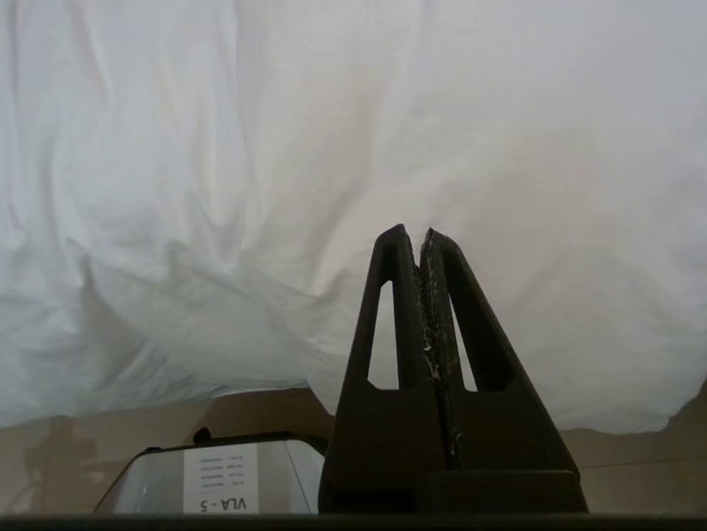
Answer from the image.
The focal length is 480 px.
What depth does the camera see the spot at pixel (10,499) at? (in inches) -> 42.3 in.
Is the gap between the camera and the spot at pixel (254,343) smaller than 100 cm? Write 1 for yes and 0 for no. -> 1
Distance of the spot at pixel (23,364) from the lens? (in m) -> 0.493 m.
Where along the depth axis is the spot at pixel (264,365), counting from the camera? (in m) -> 0.517 m.
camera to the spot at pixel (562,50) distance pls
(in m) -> 0.268 m.
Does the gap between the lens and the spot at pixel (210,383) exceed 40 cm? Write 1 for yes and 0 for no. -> 1
